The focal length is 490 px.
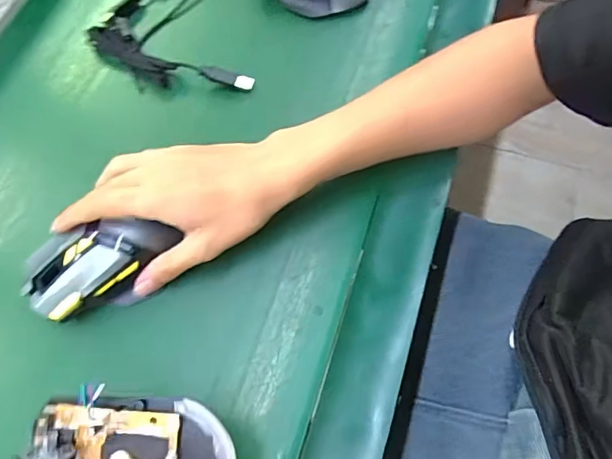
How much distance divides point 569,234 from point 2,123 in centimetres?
58.4

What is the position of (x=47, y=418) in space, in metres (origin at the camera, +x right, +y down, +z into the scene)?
(-0.143, 0.104, 0.275)

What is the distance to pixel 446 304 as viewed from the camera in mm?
467

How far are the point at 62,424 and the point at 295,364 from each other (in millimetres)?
146

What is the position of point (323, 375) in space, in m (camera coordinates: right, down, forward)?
(0.012, 0.100, 0.341)

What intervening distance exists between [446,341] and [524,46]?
0.851 feet

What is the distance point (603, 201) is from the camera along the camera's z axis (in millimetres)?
1145

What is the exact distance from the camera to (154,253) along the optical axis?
0.36 metres

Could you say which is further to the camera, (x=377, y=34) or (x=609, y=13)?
(x=377, y=34)

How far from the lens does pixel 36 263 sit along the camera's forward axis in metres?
0.36

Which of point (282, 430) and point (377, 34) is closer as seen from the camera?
point (282, 430)

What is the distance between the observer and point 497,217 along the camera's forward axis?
119.4 centimetres

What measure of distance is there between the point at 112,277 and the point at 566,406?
0.32 meters

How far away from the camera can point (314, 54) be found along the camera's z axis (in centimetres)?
44.7

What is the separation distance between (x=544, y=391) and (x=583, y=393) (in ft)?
0.08

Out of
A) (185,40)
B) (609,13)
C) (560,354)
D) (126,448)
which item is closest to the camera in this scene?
(126,448)

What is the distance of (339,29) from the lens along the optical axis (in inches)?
17.91

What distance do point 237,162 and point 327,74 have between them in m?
0.16

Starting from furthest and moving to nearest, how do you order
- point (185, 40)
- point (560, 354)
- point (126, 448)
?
point (185, 40) > point (560, 354) > point (126, 448)

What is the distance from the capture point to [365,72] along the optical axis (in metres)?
0.45

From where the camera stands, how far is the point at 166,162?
13.31 inches

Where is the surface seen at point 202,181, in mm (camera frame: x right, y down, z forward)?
(-70, -33, 331)

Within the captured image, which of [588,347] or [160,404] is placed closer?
[160,404]
